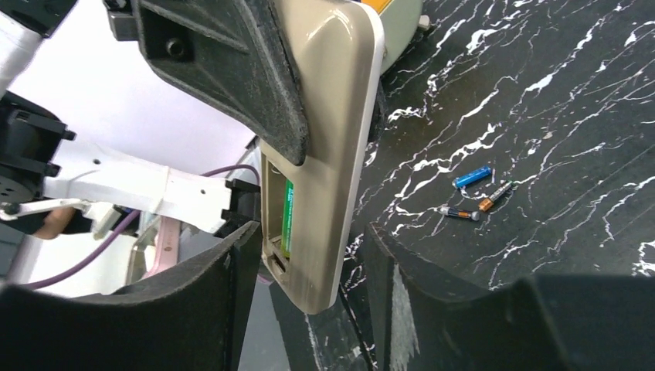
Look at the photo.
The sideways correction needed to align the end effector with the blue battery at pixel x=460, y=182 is 0.16 metres right.
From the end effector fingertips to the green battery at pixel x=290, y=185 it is 0.03 metres.
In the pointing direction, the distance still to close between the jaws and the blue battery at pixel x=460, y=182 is 0.17 metres.
